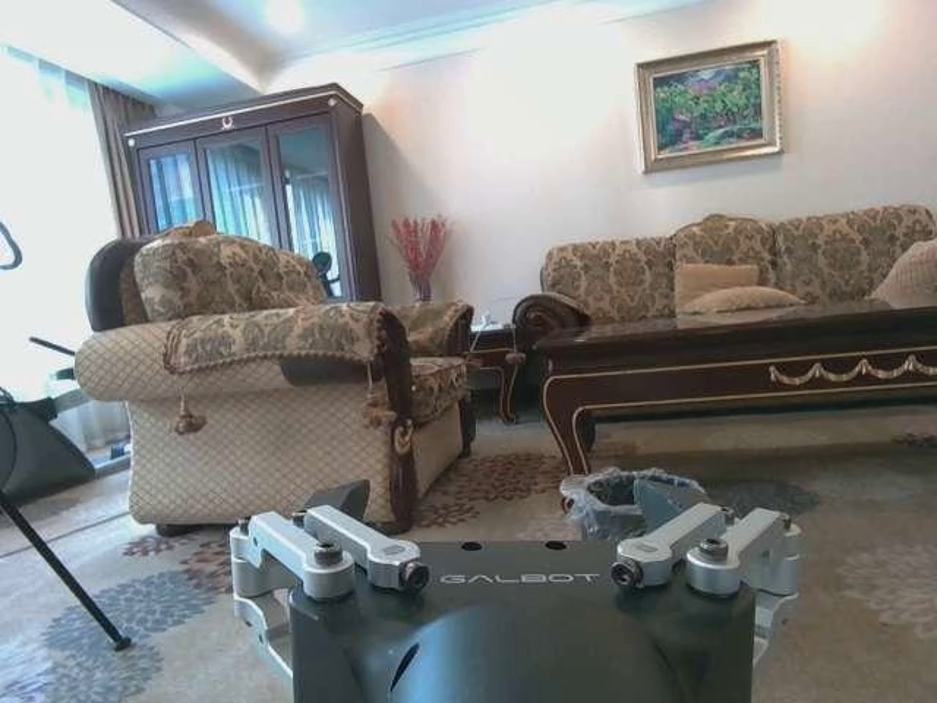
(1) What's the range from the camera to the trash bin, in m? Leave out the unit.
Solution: 0.94
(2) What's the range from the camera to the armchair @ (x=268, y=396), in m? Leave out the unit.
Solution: 1.68
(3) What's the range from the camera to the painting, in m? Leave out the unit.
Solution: 3.43
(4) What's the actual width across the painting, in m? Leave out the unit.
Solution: 0.79
